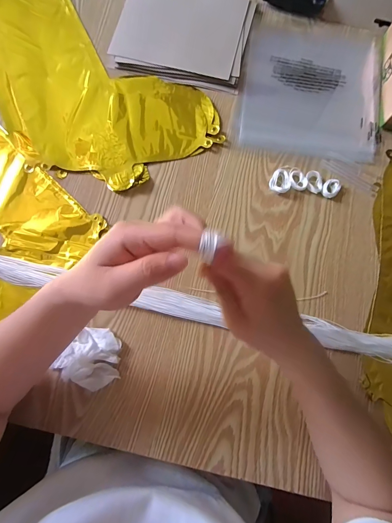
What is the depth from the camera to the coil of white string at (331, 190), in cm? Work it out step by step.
Opposite edges: (321, 188), (340, 188)
True size across the view ≈ 2.7 cm
Apparent size = 340 - 321 = 19 px
Focal length ≈ 290 px
Depth = focal length × true size / apparent size = 290 × 2.7 / 19 = 41.2 cm
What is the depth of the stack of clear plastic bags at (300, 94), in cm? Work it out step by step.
Opposite edges: (240, 95), (379, 94)
True size across the view ≈ 21.8 cm
Apparent size = √((379 - 240)² + (95 - 94)²) = 139 px
Depth = focal length × true size / apparent size = 290 × 21.8 / 139 = 45.5 cm
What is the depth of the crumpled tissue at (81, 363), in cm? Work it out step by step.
Opposite edges: (110, 330), (64, 381)
True size across the view ≈ 8.3 cm
Apparent size = √((110 - 64)² + (381 - 330)²) = 69 px
Depth = focal length × true size / apparent size = 290 × 8.3 / 69 = 34.9 cm
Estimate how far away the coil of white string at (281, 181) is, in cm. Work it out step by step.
Opposite edges: (279, 168), (279, 193)
True size across the view ≈ 3.7 cm
Apparent size = 193 - 168 = 25 px
Depth = focal length × true size / apparent size = 290 × 3.7 / 25 = 42.9 cm
